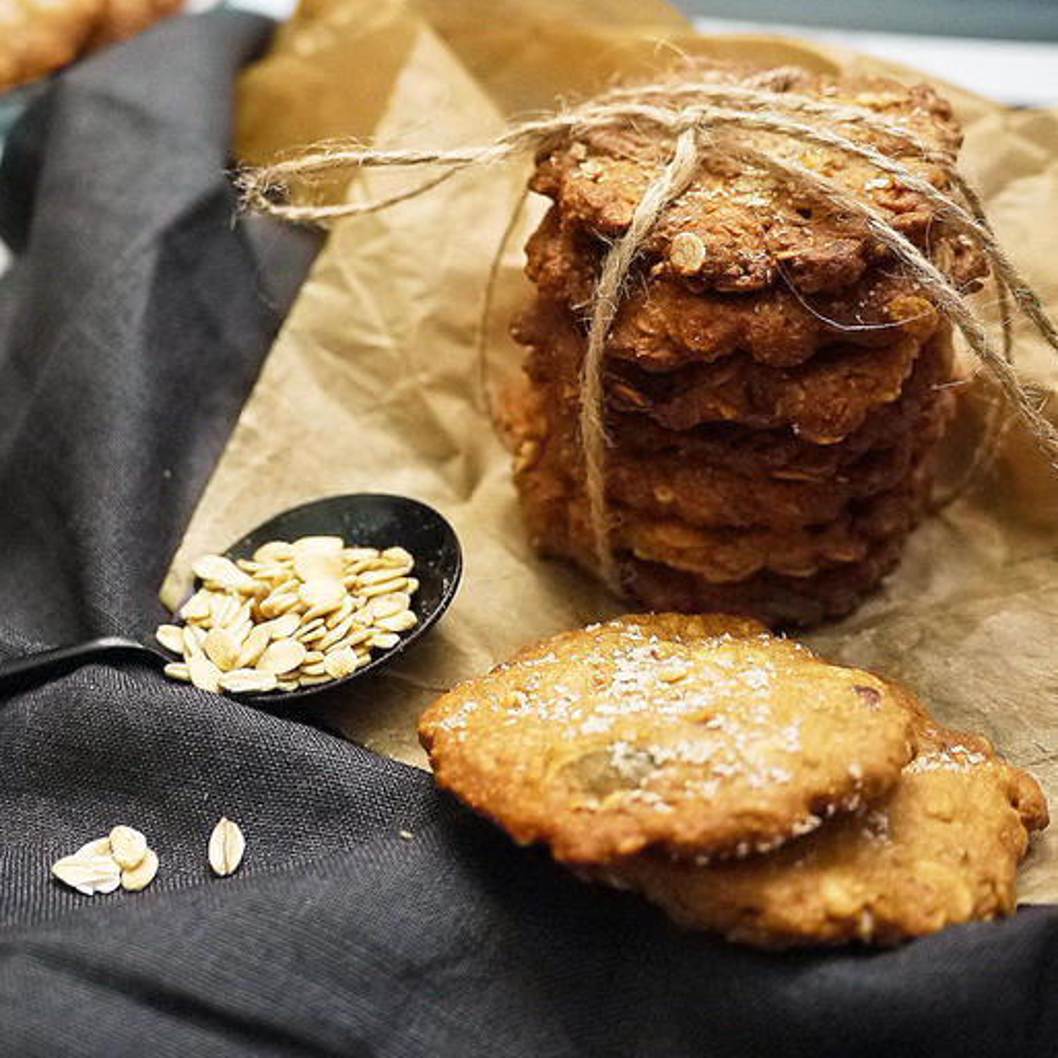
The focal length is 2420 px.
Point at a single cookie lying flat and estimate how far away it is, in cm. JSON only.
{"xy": [665, 741], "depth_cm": 34.8}
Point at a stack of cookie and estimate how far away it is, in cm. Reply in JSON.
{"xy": [741, 366], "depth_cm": 38.2}
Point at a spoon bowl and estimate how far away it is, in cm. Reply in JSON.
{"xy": [376, 535], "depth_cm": 42.4}
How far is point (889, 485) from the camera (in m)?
0.40
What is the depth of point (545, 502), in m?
0.42
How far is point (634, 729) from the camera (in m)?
0.35
